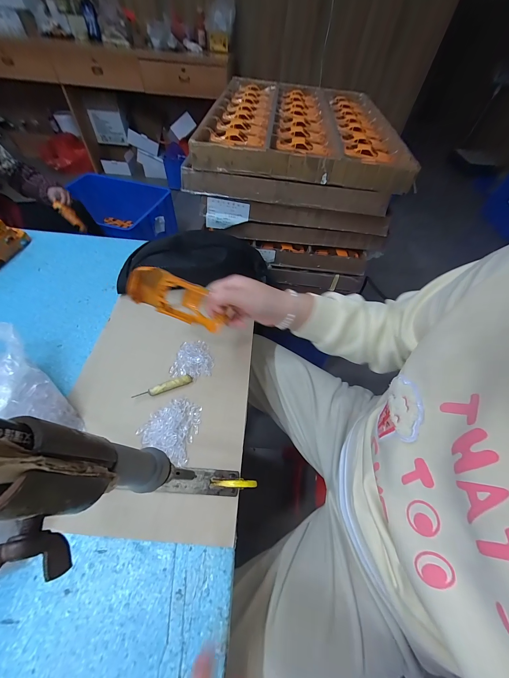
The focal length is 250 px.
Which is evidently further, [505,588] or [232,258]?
[232,258]

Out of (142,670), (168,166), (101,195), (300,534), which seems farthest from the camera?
(168,166)

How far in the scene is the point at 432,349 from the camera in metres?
0.25

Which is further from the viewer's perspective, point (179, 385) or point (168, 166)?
point (168, 166)

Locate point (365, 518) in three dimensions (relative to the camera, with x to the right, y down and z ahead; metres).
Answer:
(0.154, 0.248, 0.341)

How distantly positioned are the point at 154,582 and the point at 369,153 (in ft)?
2.76

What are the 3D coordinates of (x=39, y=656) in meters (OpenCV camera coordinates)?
(-0.204, 0.303, 0.235)

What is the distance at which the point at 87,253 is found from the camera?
1.874ft

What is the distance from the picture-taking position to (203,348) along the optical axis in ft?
1.44

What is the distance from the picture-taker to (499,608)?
17.2 cm

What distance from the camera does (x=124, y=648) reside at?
239 millimetres

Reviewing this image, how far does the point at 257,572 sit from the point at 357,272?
0.67 m

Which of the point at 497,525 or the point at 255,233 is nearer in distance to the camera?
the point at 497,525

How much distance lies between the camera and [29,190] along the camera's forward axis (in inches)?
41.80

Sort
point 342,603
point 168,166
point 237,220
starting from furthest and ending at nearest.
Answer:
point 168,166 > point 237,220 > point 342,603

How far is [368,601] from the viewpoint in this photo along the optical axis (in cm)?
35.2

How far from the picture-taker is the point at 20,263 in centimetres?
54.9

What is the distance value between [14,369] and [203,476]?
28.8 cm

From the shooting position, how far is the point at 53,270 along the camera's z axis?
0.54 m

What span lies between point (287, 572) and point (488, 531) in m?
0.30

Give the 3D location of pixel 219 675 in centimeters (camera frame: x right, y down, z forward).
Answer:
(-3.2, 31.3, 23.0)

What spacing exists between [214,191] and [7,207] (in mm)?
1205

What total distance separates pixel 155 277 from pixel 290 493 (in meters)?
0.84
